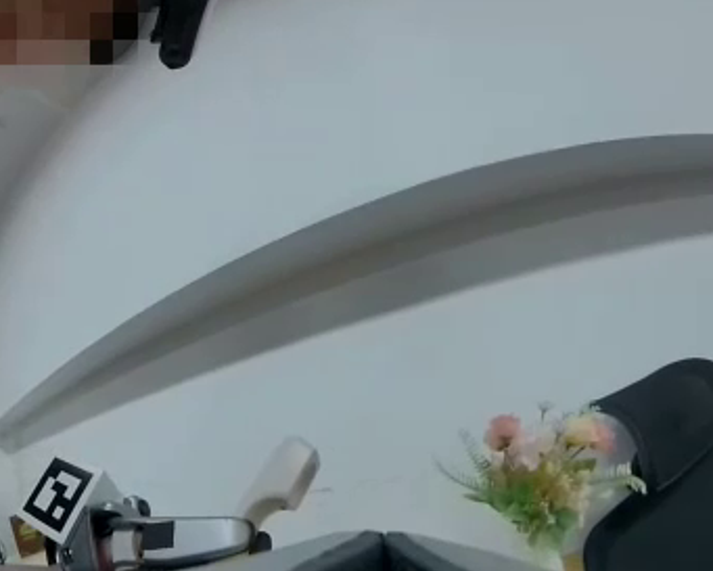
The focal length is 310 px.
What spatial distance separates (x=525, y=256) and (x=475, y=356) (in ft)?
0.777

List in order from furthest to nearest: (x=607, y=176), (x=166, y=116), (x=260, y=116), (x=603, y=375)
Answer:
(x=166, y=116) > (x=260, y=116) > (x=607, y=176) > (x=603, y=375)

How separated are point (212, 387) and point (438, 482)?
2.042 ft

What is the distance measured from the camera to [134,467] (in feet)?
2.681

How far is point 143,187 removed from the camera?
2.910ft

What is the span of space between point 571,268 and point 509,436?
1.430 feet

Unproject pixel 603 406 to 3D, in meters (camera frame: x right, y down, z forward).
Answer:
(0.360, 0.156, 0.355)

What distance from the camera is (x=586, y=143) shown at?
1.592 feet

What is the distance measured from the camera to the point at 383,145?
0.610m

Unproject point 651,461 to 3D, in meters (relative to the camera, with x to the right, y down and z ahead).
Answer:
(0.361, 0.187, 0.247)

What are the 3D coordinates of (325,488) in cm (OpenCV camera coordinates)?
(-7.8, 44.3, 60.0)

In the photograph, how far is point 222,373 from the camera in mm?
779

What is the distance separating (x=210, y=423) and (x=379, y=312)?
0.542m

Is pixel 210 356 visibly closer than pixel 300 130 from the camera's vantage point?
No

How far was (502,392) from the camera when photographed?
54.8 cm

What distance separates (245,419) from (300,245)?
1.449 ft

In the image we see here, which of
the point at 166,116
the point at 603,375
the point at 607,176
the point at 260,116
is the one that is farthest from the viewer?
the point at 166,116

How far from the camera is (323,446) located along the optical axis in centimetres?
63.2

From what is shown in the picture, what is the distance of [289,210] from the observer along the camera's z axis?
2.081 feet

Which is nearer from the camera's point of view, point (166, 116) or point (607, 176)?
point (607, 176)

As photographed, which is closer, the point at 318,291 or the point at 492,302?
the point at 492,302

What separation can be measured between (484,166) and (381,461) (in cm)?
60.0

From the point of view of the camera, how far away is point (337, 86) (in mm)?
715
